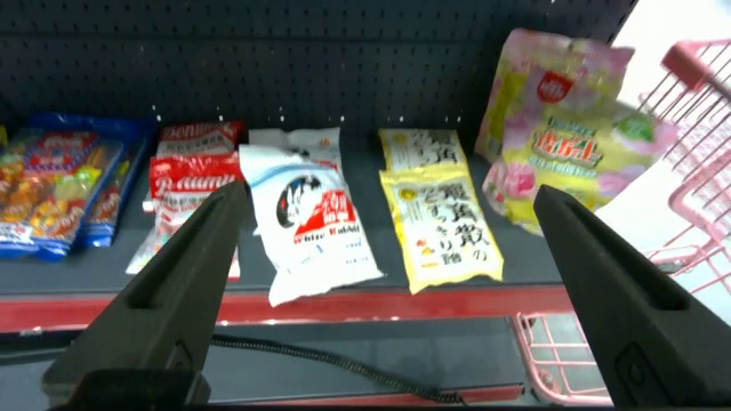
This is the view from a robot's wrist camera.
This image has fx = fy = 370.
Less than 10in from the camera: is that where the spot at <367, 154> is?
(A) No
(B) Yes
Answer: A
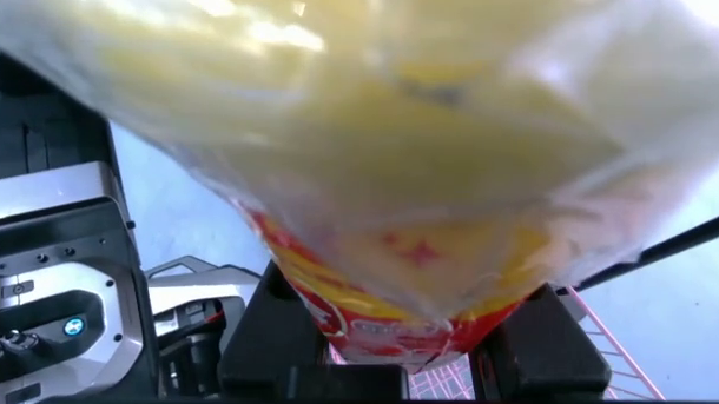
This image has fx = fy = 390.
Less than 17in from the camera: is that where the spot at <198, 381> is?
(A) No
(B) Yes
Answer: A
